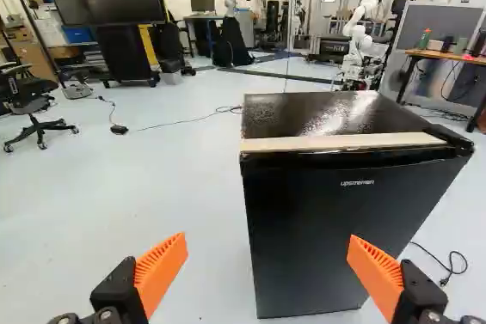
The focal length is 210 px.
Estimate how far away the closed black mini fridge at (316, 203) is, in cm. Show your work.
True size ≈ 46.3 cm
Edge pixels: (245, 206), (438, 200)
Apparent size = √((438 - 245)² + (206 - 200)²) = 193 px
Depth = focal length · true size / apparent size = 210 · 46.3 / 193 = 50.4 cm
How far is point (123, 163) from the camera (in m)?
1.87
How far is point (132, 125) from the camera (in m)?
2.55
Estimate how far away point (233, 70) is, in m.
5.24
